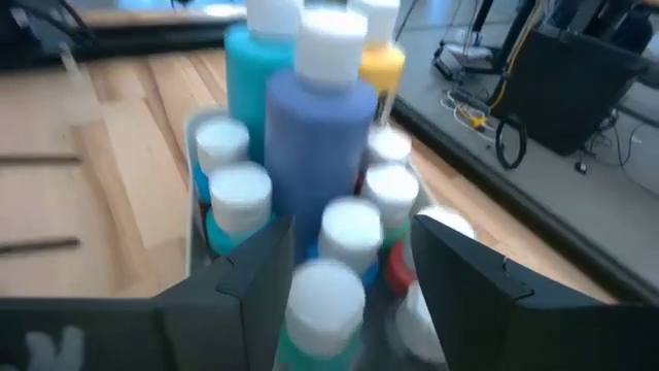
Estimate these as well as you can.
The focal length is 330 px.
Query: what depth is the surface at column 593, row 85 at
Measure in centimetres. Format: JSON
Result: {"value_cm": 180}
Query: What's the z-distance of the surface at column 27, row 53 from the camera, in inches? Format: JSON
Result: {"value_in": 14}
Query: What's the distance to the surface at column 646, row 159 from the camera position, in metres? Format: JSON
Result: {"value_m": 2.12}
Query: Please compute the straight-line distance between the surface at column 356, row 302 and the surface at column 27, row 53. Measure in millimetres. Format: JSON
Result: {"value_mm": 455}
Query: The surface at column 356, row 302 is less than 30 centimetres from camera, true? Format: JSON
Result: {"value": true}
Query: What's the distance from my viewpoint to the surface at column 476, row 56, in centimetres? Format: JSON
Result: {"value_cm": 263}
